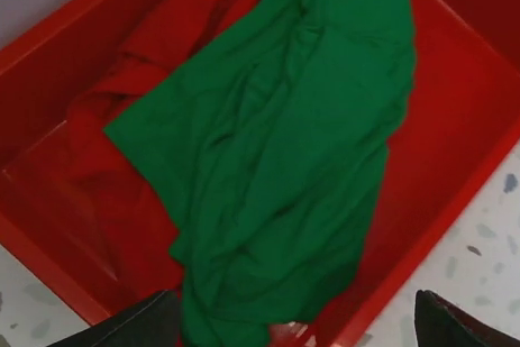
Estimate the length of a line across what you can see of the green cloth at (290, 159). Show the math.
Physical size: about 19.4 cm
Endpoints: (202, 51), (362, 247)
Size in pixels = sqrt((362 - 202)^2 + (247 - 51)^2) = 253 px
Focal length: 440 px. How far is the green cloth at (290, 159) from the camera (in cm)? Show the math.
Depth = focal length * physical size / size in pixels = 440 * 19.4 / 253 = 33.7 cm
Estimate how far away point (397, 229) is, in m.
0.367
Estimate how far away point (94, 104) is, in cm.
32.6
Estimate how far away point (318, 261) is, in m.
0.333
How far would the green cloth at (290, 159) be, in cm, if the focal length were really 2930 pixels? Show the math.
Depth = focal length * physical size / size in pixels = 2930 * 19.4 / 253 = 224.7 cm
